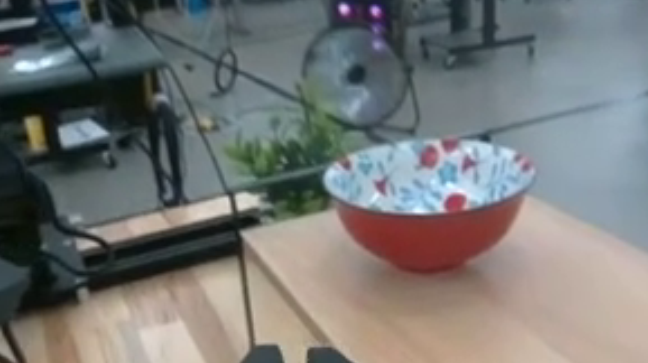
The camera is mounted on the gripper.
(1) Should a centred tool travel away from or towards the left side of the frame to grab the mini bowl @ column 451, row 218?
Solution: away from
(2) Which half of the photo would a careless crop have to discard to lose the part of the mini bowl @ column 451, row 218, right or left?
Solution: right
